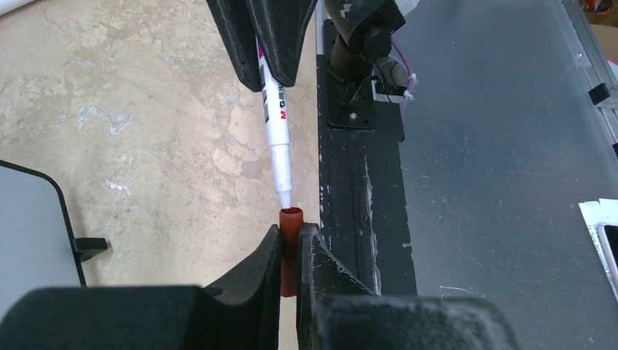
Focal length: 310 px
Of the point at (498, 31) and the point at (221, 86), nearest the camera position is the point at (221, 86).
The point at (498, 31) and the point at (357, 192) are 45.8 cm apart.
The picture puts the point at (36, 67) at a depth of 37.9 cm.
